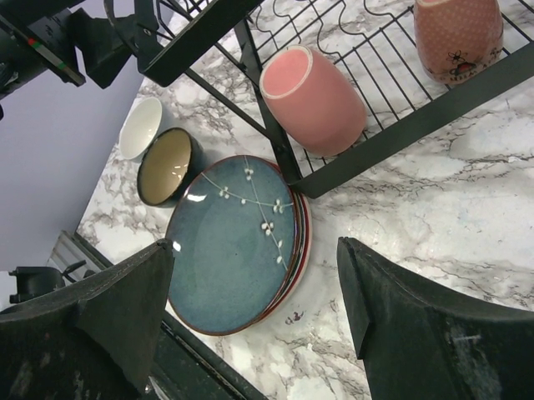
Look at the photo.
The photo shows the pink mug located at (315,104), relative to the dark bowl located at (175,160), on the right.
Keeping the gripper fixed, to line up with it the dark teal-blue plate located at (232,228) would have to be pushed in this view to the right.
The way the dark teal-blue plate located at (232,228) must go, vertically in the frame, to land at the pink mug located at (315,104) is up.
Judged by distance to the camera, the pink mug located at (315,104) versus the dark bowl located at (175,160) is closer.
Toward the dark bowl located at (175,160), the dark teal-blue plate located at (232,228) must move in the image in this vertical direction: up.
